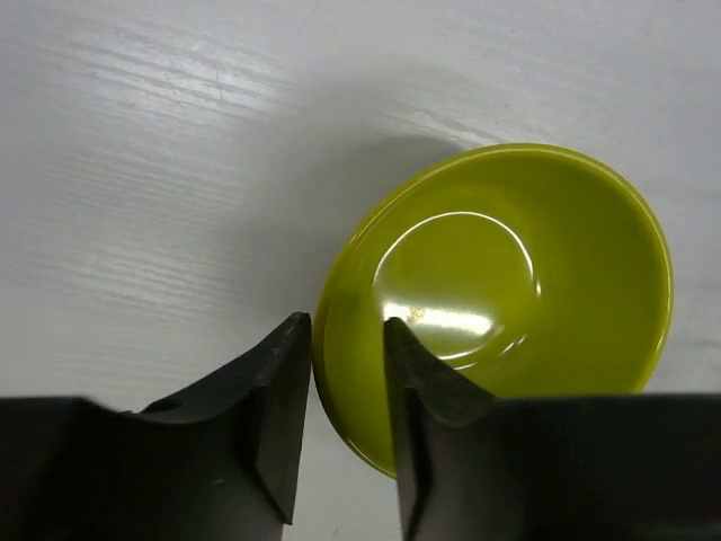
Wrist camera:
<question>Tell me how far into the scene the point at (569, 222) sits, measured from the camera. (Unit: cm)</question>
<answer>15.4 centimeters</answer>
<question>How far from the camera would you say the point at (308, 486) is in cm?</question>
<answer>6.8 centimeters</answer>
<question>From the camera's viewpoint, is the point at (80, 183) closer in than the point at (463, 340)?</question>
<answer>yes</answer>
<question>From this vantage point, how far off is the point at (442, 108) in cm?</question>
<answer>15.7 centimeters</answer>
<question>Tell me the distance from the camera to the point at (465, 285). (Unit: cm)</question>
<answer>17.8 centimeters</answer>
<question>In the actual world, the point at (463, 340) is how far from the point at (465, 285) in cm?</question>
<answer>2.5 centimeters</answer>
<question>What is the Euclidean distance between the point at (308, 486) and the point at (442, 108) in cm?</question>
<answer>13.4 centimeters</answer>
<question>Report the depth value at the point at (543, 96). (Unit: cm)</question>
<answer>16.1 centimeters</answer>
